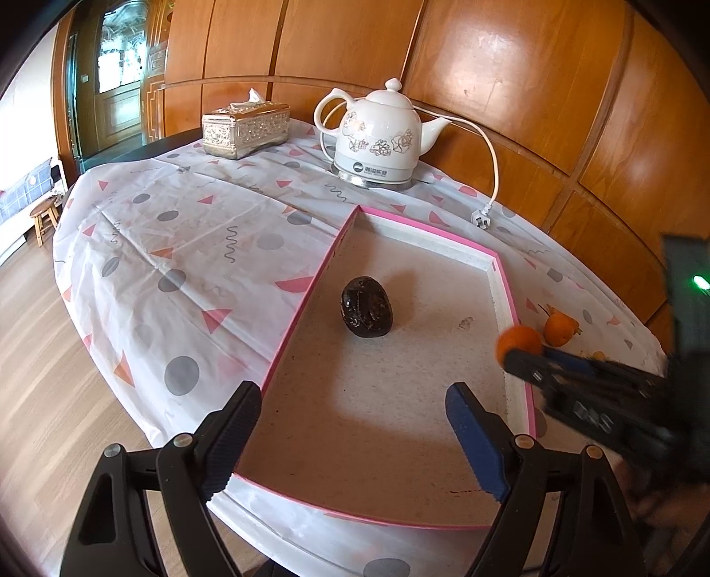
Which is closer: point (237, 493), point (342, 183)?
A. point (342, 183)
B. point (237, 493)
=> B
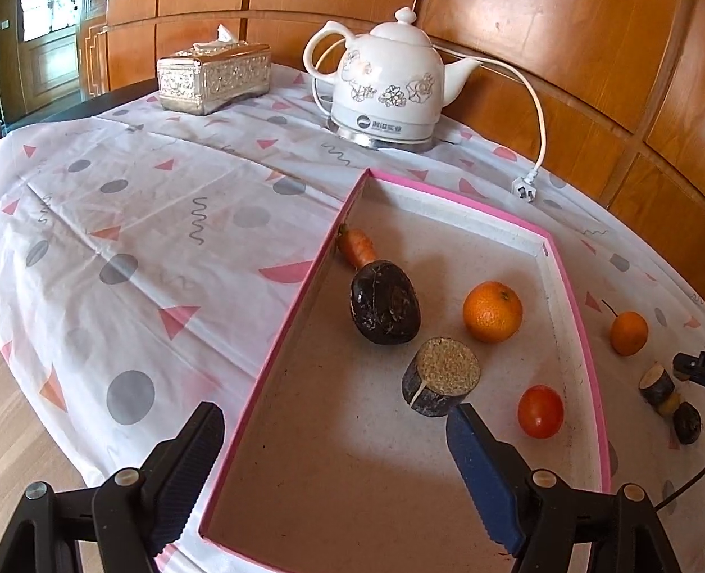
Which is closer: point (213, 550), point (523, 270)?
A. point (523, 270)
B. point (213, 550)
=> B
